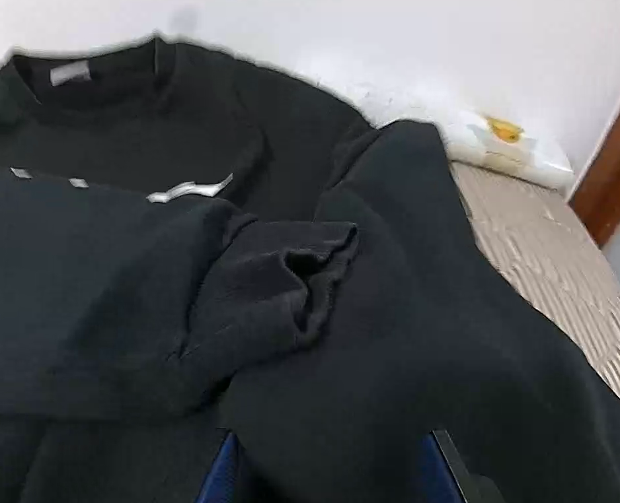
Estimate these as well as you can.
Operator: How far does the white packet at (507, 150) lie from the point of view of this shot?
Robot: About 37.3 centimetres.
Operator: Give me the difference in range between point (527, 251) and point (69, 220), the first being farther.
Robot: About 9.3 centimetres.
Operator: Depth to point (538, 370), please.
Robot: About 18.7 centimetres.
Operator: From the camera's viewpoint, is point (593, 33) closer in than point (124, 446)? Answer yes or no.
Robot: No.
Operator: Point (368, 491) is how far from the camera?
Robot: About 11.6 centimetres.
